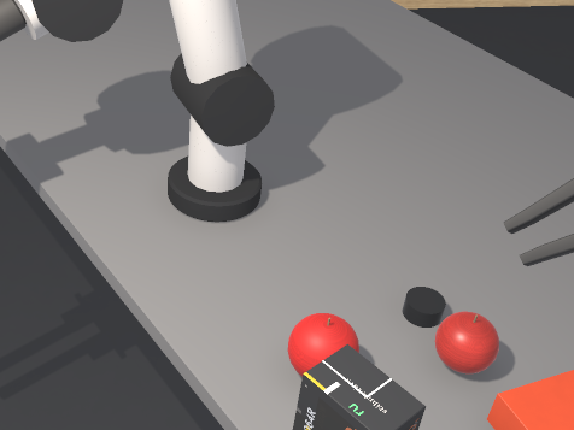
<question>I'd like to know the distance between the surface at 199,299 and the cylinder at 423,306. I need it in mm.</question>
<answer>283</answer>
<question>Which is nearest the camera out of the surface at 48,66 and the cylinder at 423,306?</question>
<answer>cylinder at 423,306</answer>
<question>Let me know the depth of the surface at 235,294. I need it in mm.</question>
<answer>1014</answer>
